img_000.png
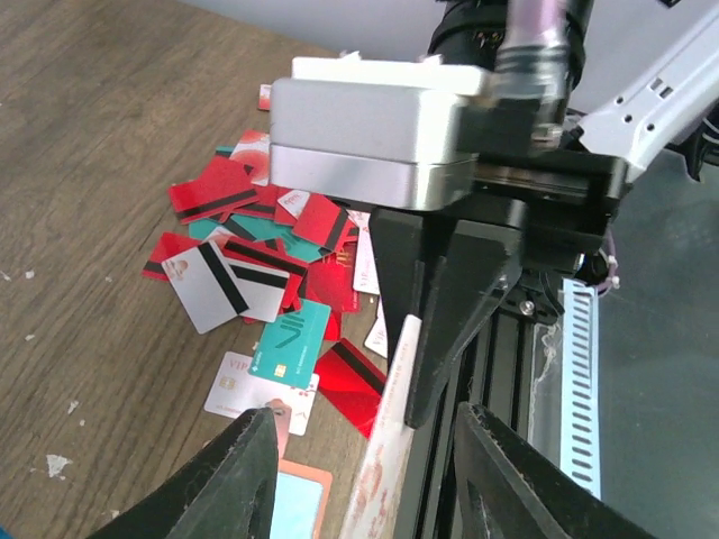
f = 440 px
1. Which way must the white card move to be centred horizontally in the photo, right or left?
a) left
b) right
b) right
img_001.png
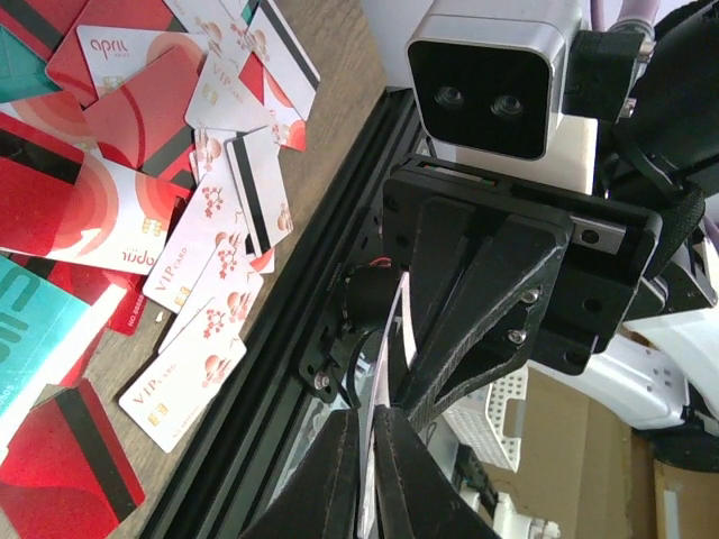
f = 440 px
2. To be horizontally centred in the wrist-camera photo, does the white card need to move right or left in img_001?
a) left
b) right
b) right
